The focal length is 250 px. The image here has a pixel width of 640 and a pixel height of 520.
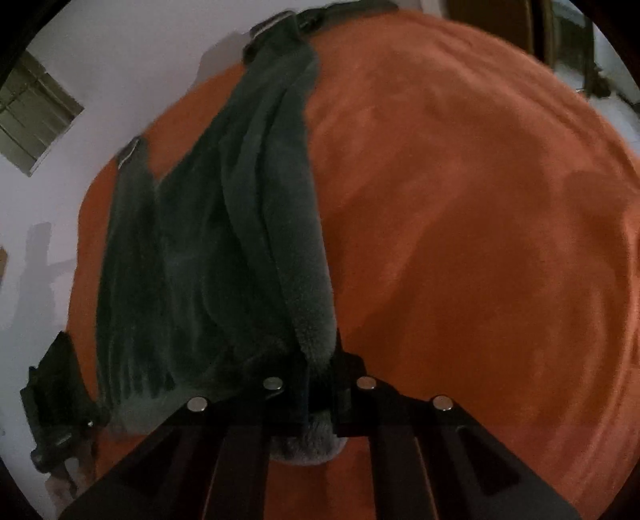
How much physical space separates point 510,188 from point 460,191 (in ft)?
0.164

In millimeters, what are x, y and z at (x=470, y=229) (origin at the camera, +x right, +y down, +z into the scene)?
(109, -32, 157)

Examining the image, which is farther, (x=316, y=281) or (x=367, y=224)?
(x=367, y=224)

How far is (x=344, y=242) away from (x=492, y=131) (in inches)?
7.98

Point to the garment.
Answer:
(224, 248)

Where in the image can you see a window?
[36, 116]

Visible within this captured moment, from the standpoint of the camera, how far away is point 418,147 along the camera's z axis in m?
0.201

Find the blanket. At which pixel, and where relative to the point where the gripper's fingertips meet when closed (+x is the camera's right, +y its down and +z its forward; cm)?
[460, 200], offset (10.8, -9.4, 3.9)

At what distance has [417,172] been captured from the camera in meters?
0.191

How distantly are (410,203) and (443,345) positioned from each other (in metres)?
0.111

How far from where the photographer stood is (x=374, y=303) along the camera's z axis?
0.531 ft

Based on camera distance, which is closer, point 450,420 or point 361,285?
point 450,420

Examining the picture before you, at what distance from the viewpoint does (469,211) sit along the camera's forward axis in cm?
16.2

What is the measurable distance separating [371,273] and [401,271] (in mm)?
21

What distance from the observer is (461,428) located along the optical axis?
0.056 m

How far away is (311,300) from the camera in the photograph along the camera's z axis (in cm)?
12.4

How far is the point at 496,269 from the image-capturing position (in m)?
0.140

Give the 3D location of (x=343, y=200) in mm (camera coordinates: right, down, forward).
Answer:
(18, -60, 200)

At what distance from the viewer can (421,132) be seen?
0.677 feet
